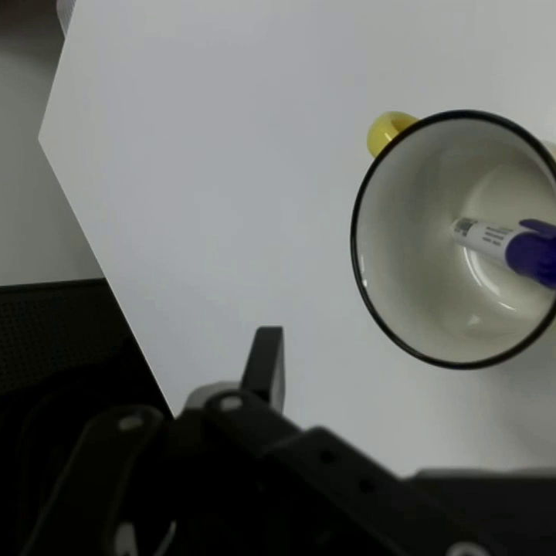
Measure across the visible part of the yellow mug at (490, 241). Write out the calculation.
True size ≈ 8.9 cm
Edges: (467, 368), (513, 122)
Size in pixels = √((513 − 467)² + (368 − 122)²) = 250 px
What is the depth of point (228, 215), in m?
0.45
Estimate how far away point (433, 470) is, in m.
0.33
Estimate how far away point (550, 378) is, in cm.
28.2
